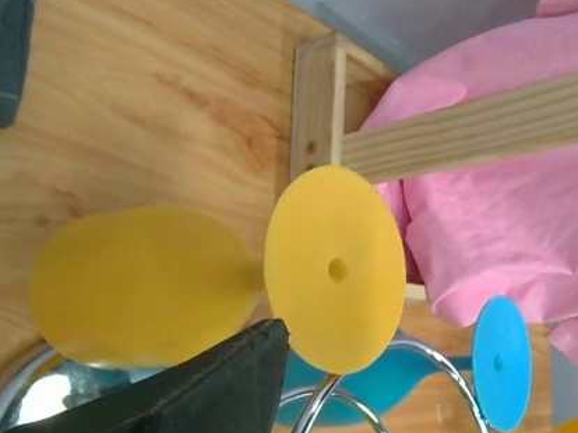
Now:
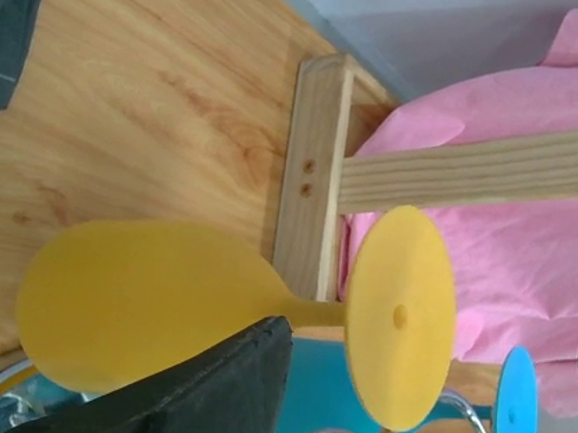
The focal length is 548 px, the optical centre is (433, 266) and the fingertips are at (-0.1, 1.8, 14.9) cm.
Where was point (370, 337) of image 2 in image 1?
[297, 288]
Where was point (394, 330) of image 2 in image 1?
[331, 282]
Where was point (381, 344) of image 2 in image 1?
[316, 295]
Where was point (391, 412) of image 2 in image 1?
[331, 357]
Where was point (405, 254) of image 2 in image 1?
[338, 212]
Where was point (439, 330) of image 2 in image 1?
[383, 280]
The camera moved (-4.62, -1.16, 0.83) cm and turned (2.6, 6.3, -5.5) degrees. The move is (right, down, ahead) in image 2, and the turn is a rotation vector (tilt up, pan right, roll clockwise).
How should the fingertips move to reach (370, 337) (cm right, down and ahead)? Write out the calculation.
Match in image 1: (297, 288)
Lens distortion: small
With the camera's turn undone = (297, 288) rotated by (-2.6, -6.3, 5.5) degrees = (228, 298)
Disparity in x = 228 - 370 = -142 px
Pixels from centre = 228 - 433 = -205 px
Depth = (focal length * move right - pixels from centre * move ahead) / disparity = (548 * (-4.62) - (-205) * 0.83) / (-142) = (-2531.76 - (-170.15)) / (-142) = -2361.61 / (-142) = 16.6 cm
Right of the camera = (x - centre x) * depth / focal length = (370 - 433) * 16.6 / 548 = -1.9 cm
Down from the camera = (y - centre y) * depth / focal length = (337 - 266) * 16.6 / 548 = 2.2 cm
From the fingertips = (right, down, depth) - fingertips = (-1.9, 2.2, 16.6) - (-0.1, 1.8, 14.9) = (-1.8, 0.4, 1.7) cm
Is that point where the fingertips would close? maybe
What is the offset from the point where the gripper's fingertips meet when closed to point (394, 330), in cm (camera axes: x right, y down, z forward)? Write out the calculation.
Match in image 1: (331, 282)
Lens distortion: small
With the camera's turn undone = (331, 282) rotated by (-2.6, -6.3, 5.5) degrees = (265, 295)
Disparity in x = 265 - 394 = -129 px
Pixels from centre = 265 - 433 = -168 px
Depth = (focal length * move right - pixels from centre * move ahead) / disparity = (548 * (-4.62) - (-168) * 0.83) / (-129) = (-2531.76 - (-139.44)) / (-129) = -2392.32 / (-129) = 18.5 cm
Right of the camera = (x - centre x) * depth / focal length = (394 - 433) * 18.5 / 548 = -1.3 cm
Down from the camera = (y - centre y) * depth / focal length = (330 - 266) * 18.5 / 548 = 2.2 cm
From the fingertips = (right, down, depth) - fingertips = (-1.3, 2.2, 18.5) - (-0.1, 1.8, 14.9) = (-1.2, 0.4, 3.6) cm
Is that point where the fingertips would close? no
